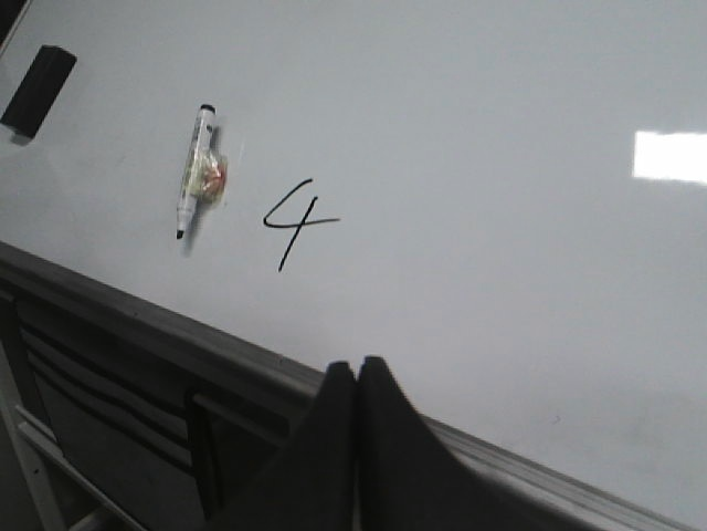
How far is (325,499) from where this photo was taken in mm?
67

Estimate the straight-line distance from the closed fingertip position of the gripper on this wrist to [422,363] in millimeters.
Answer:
221

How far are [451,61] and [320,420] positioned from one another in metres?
0.362

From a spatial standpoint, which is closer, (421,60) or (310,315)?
(310,315)

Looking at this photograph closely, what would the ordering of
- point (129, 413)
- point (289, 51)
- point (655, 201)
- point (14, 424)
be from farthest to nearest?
point (14, 424) → point (129, 413) → point (289, 51) → point (655, 201)

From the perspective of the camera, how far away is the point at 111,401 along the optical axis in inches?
26.00

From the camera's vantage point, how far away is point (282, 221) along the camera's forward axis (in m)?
0.433

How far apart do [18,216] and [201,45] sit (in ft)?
1.010

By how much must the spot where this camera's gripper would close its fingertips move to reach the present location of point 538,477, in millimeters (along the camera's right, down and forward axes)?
(92, 82, 162)

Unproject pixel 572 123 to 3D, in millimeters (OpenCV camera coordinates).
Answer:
(132, -80, 334)

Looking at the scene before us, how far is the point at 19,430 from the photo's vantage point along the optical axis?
1.033 m

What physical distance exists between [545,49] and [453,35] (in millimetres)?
74

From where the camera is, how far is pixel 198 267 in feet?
1.524

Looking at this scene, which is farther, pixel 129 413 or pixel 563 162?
pixel 129 413

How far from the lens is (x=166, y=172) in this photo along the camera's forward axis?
53.5cm

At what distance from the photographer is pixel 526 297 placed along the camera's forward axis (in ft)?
1.026

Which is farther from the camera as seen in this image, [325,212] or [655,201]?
[325,212]

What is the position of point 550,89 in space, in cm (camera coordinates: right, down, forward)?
(12.4, -10.6, 35.0)

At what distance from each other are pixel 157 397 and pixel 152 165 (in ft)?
0.811

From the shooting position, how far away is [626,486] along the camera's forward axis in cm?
25.9

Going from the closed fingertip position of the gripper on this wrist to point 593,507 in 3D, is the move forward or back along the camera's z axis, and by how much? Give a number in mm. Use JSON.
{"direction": "forward", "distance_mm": 144}

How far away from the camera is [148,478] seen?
2.238ft

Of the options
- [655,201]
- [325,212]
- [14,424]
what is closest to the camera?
[655,201]

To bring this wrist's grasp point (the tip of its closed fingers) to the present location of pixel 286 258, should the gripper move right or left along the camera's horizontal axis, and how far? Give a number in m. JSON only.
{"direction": "left", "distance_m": 0.056}

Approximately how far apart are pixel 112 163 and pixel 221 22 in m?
0.190

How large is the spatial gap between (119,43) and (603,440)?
2.203 feet

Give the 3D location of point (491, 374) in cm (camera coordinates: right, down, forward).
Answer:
(7.6, 6.8, 30.8)
